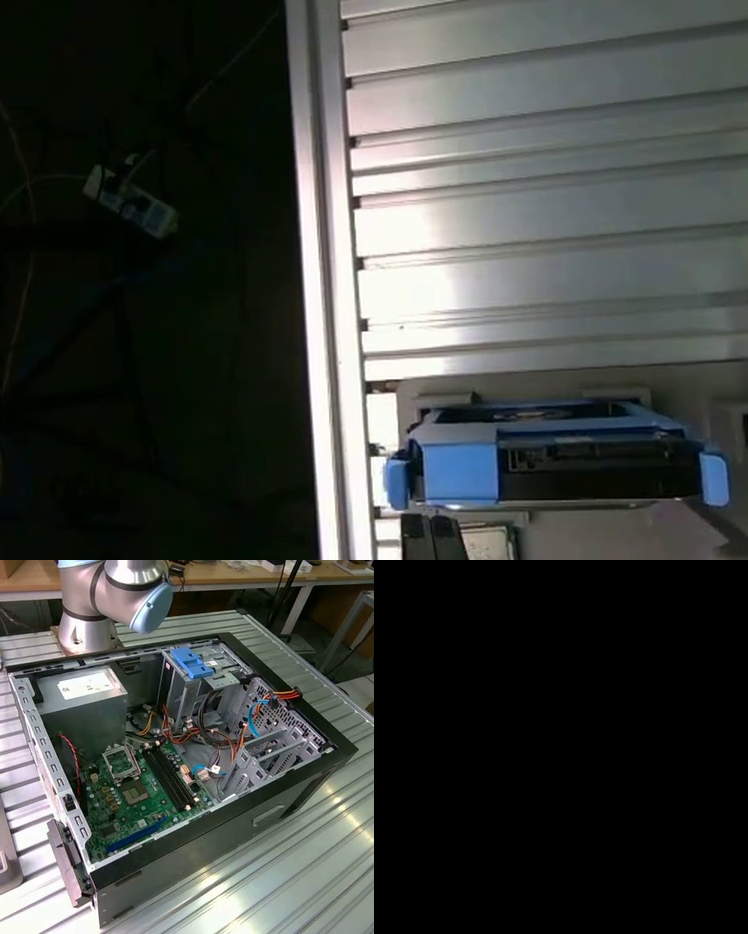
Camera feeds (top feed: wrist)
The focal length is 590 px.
The disk at (551,464) lies at roughly 20.2 cm from the camera.
The camera depth at pixel (294,428) is 123.4 cm.
The disk at (551,464) and pixel (253,149) sit about 119.9 cm from each other.
